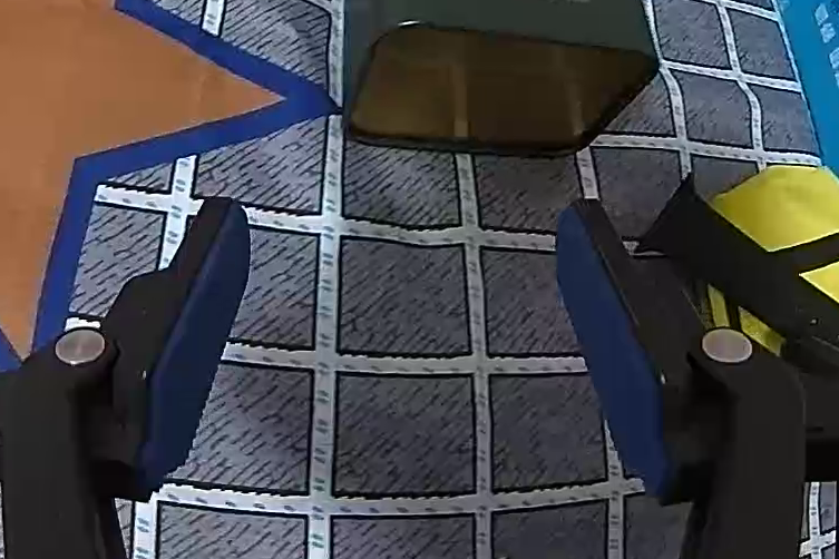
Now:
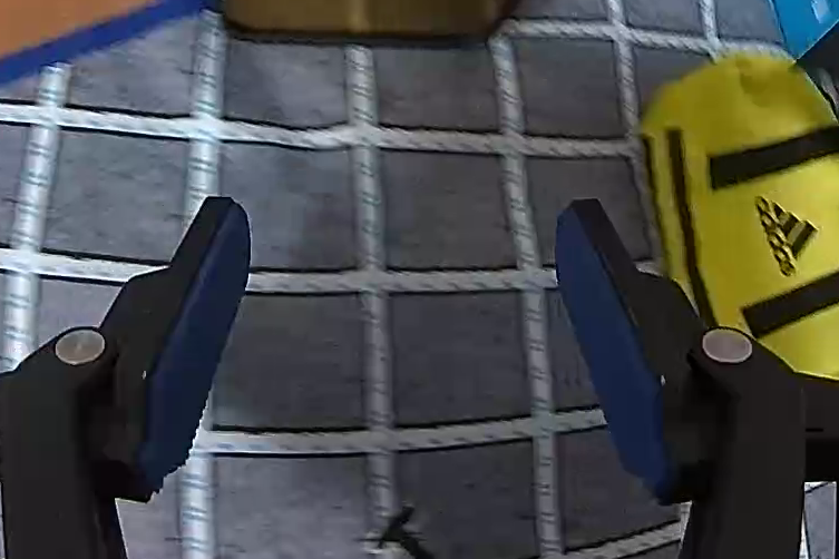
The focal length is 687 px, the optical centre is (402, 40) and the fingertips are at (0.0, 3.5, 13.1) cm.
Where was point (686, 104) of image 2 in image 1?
[737, 208]
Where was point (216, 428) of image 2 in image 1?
[341, 494]
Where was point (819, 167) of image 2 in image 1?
out of view
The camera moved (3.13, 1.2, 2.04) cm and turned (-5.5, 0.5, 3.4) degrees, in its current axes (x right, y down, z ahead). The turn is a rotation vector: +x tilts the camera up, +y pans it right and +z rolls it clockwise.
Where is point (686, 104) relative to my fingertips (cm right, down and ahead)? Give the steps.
In image 1: (737, 208)
Lens distortion: too large to triangulate
Depth ≈ 19.0 cm
Right of the camera ≈ 8.4 cm
Down from the camera ≈ 1.9 cm
From the fingertips = (right, down, depth) - fingertips = (8.4, 1.9, 19.0) - (0.0, 3.5, 13.1) = (8.4, -1.6, 5.9) cm
Is that point where the fingertips would close? no
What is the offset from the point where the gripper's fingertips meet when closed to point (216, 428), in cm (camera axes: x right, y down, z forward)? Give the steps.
In image 1: (341, 494)
Lens distortion: too large to triangulate
Depth ≈ 13.3 cm
Right of the camera ≈ -4.2 cm
Down from the camera ≈ 8.7 cm
From the fingertips = (right, down, depth) - fingertips = (-4.2, 8.7, 13.3) - (0.0, 3.5, 13.1) = (-4.2, 5.2, 0.2) cm
Is that point where the fingertips would close? no
